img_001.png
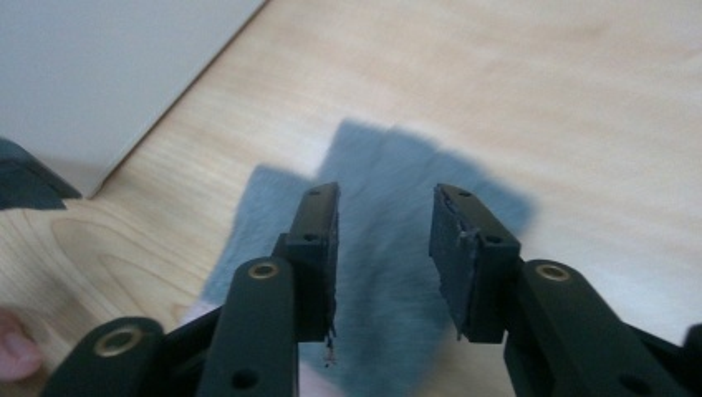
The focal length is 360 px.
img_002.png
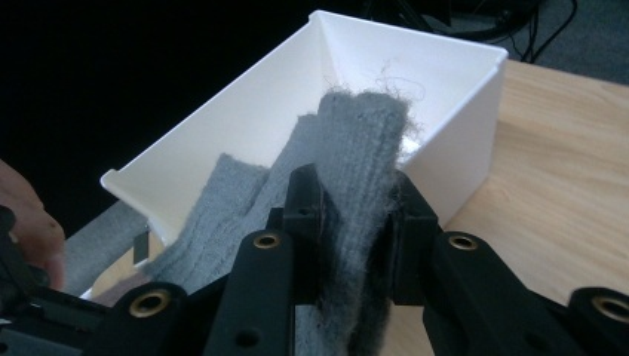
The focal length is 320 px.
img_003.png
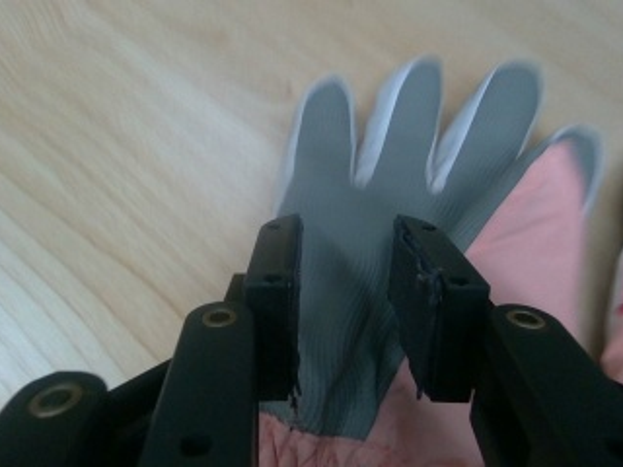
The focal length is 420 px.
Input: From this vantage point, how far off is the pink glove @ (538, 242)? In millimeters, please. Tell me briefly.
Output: The depth is 144 mm.
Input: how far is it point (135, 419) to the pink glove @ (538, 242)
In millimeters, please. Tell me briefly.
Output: Looks like 134 mm.
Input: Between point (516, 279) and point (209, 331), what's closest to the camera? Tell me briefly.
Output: Point (209, 331) is the nearer one.
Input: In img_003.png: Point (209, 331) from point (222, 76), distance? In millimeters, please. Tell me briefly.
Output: Looks like 143 mm.
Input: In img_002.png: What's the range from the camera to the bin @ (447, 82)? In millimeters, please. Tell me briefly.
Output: About 285 mm.
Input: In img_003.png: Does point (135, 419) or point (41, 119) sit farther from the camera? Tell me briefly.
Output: Point (41, 119), I'd say.
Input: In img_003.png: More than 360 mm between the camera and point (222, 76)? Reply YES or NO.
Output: NO
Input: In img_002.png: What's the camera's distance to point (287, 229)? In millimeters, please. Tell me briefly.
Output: The depth is 77 mm.
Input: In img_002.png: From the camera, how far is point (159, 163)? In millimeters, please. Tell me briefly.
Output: Depth: 315 mm.
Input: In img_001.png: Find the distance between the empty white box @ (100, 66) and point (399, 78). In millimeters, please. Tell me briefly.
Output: Somewhere around 146 mm.
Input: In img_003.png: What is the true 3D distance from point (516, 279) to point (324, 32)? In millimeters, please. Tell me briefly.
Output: Best guess: 137 mm.
